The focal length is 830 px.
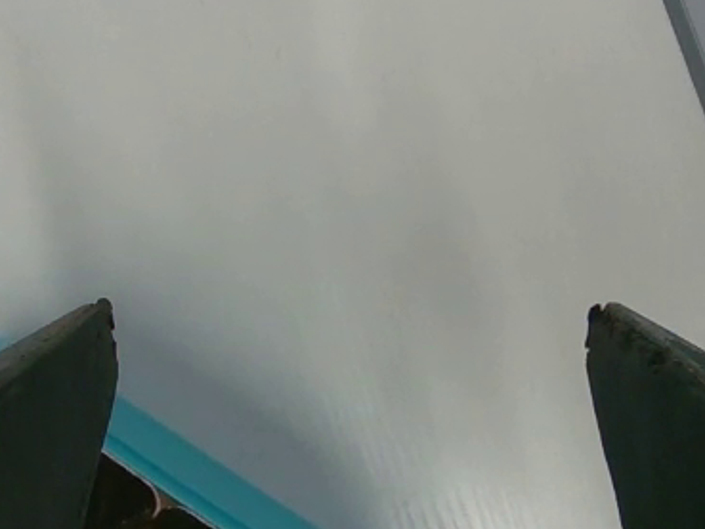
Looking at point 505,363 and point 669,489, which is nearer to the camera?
point 669,489

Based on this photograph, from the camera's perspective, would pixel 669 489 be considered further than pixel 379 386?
No

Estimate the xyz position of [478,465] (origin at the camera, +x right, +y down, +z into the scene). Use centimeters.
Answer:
(4.3, 6.9, 28.7)

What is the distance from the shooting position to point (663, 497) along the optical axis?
11.2 centimetres

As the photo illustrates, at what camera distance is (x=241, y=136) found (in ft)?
1.00

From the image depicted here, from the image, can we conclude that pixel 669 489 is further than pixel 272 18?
No

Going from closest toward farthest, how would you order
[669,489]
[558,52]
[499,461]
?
[669,489]
[499,461]
[558,52]

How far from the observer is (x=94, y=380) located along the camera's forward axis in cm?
13.7

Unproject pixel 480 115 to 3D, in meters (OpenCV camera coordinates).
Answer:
(0.047, -0.055, 0.304)

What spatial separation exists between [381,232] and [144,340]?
93 millimetres

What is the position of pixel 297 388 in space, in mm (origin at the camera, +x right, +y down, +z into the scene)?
(-19, 43, 291)

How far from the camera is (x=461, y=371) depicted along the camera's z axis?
29.1cm

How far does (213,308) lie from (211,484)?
0.07 m

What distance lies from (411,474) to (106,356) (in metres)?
0.17

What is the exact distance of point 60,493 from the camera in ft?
0.40

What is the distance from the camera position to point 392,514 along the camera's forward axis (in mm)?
285

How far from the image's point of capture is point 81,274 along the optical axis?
29.8 cm

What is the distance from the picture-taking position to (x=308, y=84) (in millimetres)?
307

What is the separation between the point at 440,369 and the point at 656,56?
143mm

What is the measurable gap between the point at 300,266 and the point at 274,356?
33mm

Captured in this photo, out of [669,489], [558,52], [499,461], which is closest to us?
[669,489]

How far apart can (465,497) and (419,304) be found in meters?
0.07

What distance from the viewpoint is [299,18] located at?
0.31 meters
